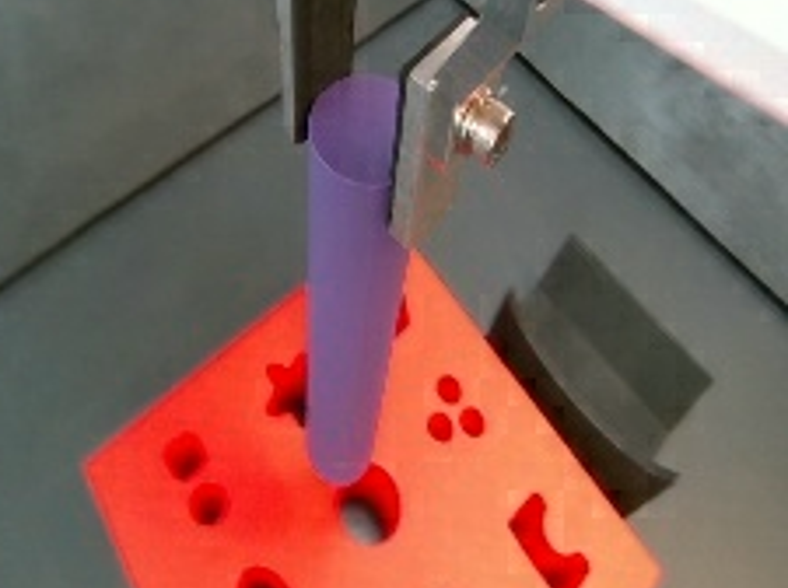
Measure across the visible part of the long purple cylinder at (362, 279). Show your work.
Real size ≈ 3.1 cm
Edge pixels: (309, 279), (401, 279)
Size in the image = 401 − 309 = 92 px
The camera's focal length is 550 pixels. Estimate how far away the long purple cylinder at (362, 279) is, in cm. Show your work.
Distance = focal length × real size ÷ size in the image = 550 × 3.1 ÷ 92 = 18.5 cm
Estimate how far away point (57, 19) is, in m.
0.39
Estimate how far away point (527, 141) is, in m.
0.49
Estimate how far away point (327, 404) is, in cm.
23.4
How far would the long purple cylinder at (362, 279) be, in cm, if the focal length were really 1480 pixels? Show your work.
Distance = focal length × real size ÷ size in the image = 1480 × 3.1 ÷ 92 = 49.9 cm
